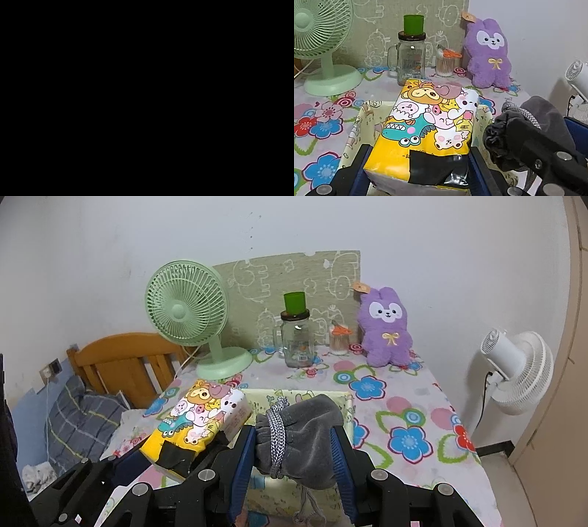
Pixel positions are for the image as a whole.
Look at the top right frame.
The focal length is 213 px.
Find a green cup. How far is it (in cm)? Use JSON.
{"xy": [413, 25], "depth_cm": 50.6}
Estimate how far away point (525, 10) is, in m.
0.626
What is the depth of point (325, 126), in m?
0.415
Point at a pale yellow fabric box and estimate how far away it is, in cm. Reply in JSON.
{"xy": [353, 139], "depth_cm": 25.1}
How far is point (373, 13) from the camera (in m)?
0.607
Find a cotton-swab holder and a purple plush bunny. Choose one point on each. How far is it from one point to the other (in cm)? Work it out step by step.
Cotton-swab holder: pixel (445, 62), depth: about 61.2 cm
Purple plush bunny: pixel (488, 53), depth: about 56.8 cm
Difference in the image plane: about 12.0 cm
Depth difference = 61.2 - 56.8 = 4.4 cm
Straight-line distance = sqrt(difference in the image plane^2 + depth difference^2) = sqrt(12.0^2 + 4.4^2) = 12.8 cm
